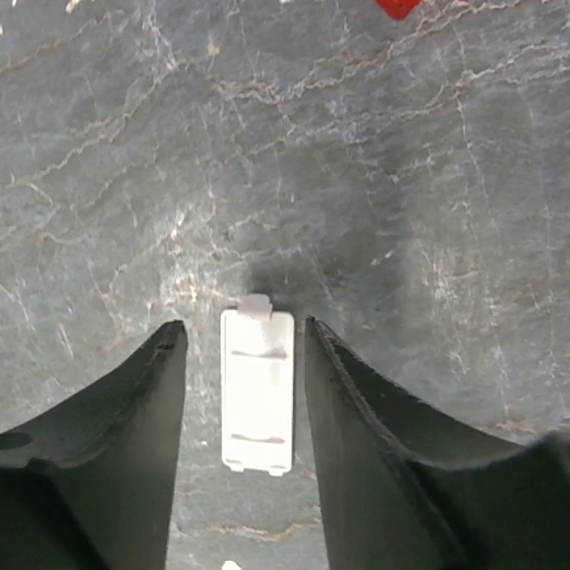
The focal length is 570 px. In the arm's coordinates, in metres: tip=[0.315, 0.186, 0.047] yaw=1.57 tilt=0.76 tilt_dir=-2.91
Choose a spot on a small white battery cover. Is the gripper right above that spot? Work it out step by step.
Small white battery cover: pixel (258, 331)
Going straight down, the gripper lands at: (267, 306)
Error right in the picture: about -0.004 m
Error up in the picture: about -0.009 m
Picture right, in the arm's axes = (cos(yaw), sin(yaw)) = (cos(1.57), sin(1.57)) = (0.001, 1.000)
Picture up, in the arm's axes = (-sin(yaw), cos(yaw)) = (-1.000, 0.001)
Move = error right * picture right + error up * picture up = -0.004 * (0.001, 1.000) + (-0.009) * (-1.000, 0.001) = (0.009, -0.004) m
Goal = tip + move = (0.315, 0.186) + (0.009, -0.004) = (0.324, 0.182) m
Length of the move = sqrt(0.009^2 + (-0.004)^2) = 0.010 m
Lined up (within 0.02 m)? 0.010 < 0.02, so yes
